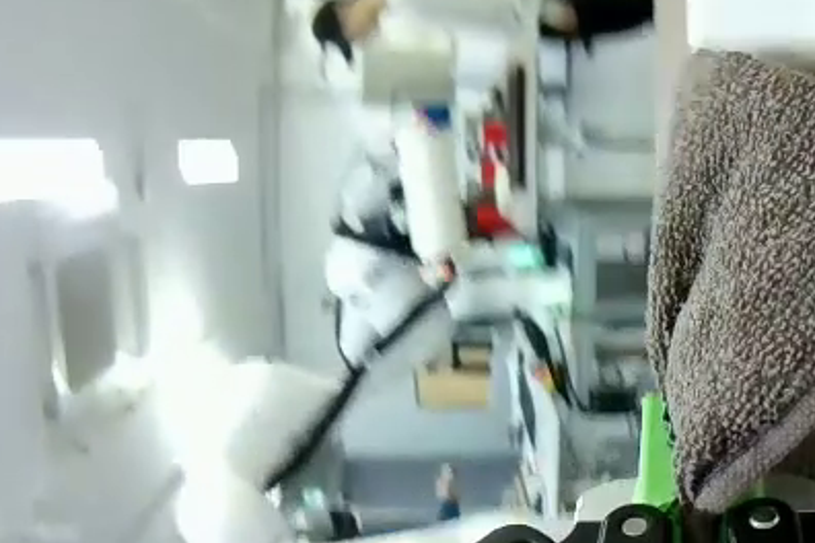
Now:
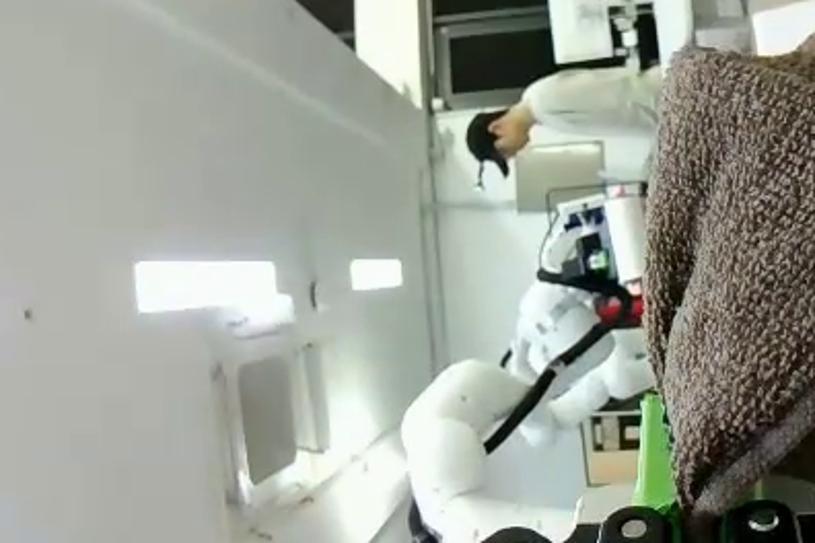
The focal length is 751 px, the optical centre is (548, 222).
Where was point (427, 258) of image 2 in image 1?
[264, 147]
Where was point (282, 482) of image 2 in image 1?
[101, 389]
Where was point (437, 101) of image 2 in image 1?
out of view
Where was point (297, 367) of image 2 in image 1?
[120, 263]
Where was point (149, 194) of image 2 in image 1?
out of view
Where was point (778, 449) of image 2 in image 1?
on the gripper
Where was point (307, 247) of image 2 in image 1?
[137, 131]
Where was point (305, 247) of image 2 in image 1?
[135, 131]
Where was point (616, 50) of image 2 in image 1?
out of view
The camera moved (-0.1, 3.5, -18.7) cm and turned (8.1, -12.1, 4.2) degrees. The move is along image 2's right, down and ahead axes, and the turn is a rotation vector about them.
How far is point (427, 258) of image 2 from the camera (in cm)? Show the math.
In image 1: (264, 147)
Lens distortion: too large to triangulate
Depth ≈ 608.6 cm
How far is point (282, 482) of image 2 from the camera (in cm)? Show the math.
In image 1: (101, 389)
Lens distortion: too large to triangulate
Depth ≈ 307.9 cm
